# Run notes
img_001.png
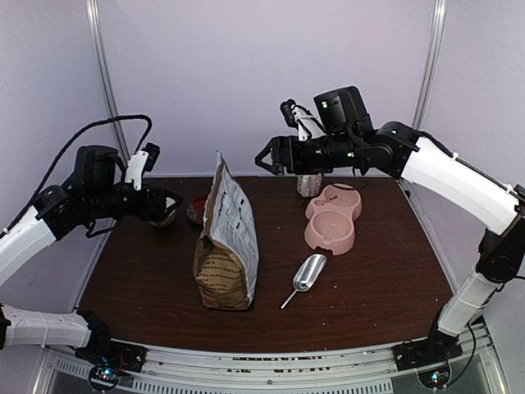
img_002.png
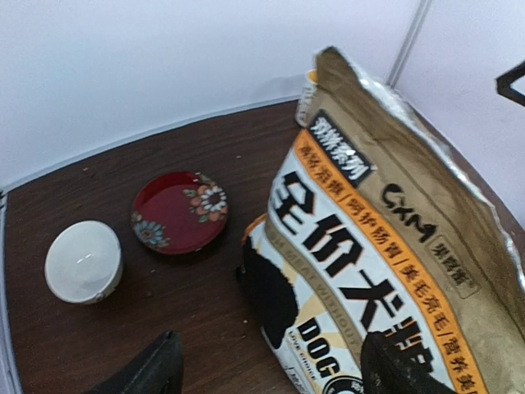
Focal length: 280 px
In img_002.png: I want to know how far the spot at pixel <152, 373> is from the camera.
6.3 centimeters
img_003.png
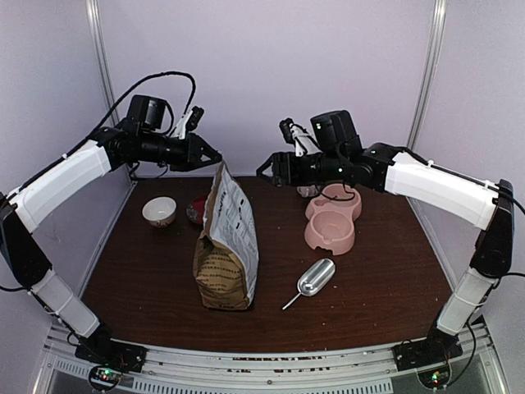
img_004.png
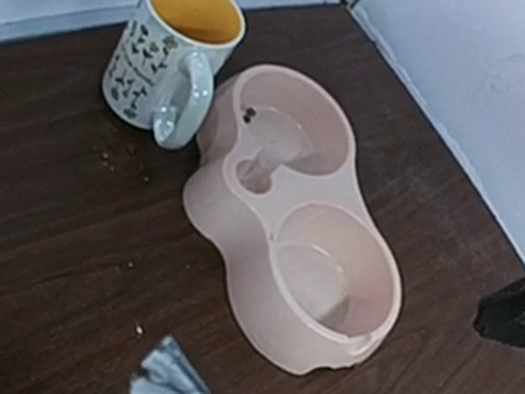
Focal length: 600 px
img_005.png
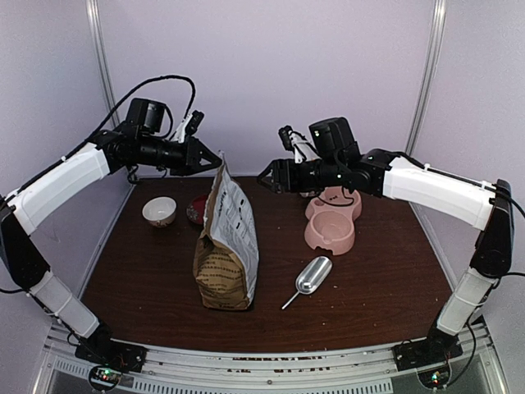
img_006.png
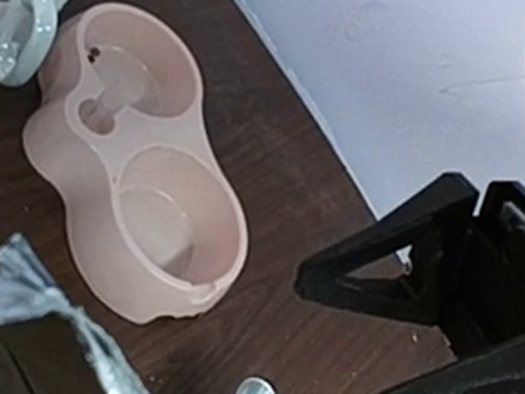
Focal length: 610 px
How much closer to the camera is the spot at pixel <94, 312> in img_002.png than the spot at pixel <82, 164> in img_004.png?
16.0 centimeters
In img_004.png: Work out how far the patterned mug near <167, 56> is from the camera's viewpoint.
45.3 centimeters
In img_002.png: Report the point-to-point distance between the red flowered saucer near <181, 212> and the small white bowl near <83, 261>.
17.6 centimeters
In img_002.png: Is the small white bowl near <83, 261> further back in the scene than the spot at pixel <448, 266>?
Yes
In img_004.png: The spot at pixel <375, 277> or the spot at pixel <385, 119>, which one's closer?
The spot at pixel <375, 277>
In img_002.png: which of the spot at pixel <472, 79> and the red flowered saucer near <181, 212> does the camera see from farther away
The spot at pixel <472, 79>
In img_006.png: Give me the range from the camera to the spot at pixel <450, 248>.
23.9 centimeters
